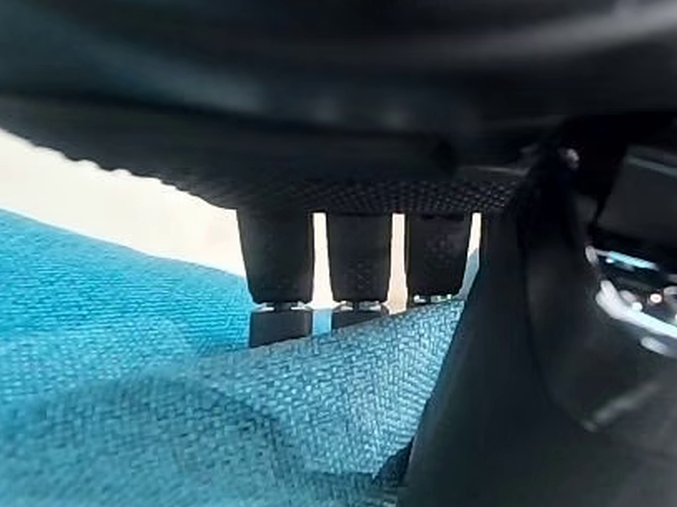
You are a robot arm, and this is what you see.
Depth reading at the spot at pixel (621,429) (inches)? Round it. 2 inches
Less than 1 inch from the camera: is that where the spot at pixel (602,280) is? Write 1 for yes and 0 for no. 0
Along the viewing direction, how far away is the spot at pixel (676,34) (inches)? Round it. 2 inches
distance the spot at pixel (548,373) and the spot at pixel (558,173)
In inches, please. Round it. 1 inch
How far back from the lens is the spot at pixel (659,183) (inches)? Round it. 2 inches
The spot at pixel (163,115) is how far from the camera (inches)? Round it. 3 inches
